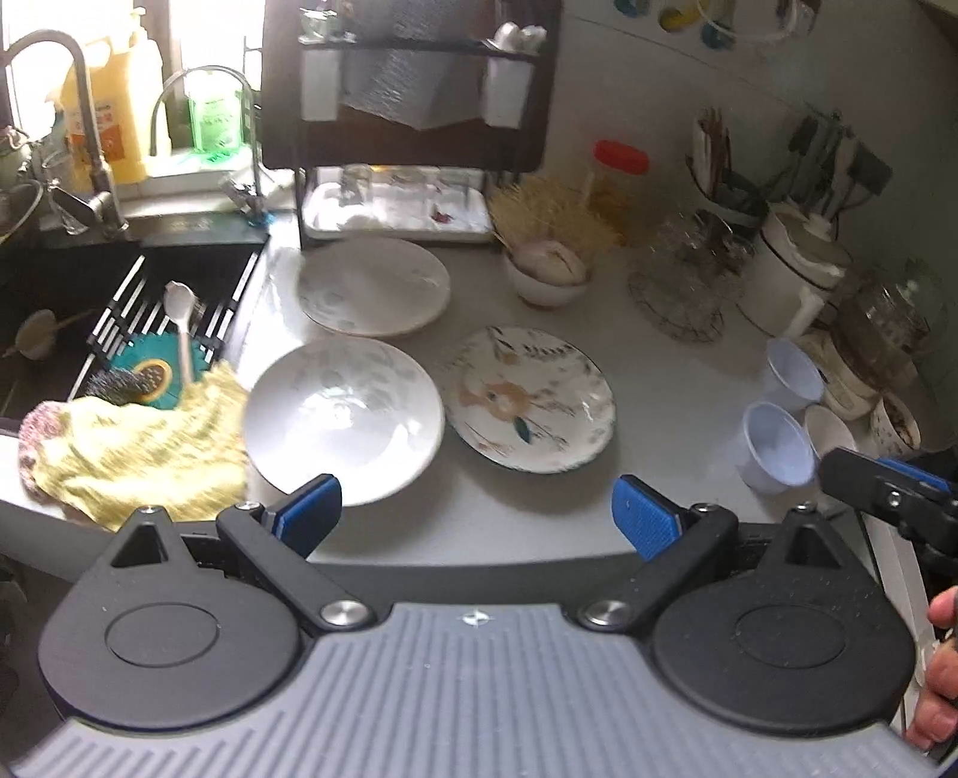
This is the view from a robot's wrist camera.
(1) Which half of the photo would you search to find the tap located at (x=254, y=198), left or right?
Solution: left
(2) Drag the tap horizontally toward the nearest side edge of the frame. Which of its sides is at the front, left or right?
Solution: left
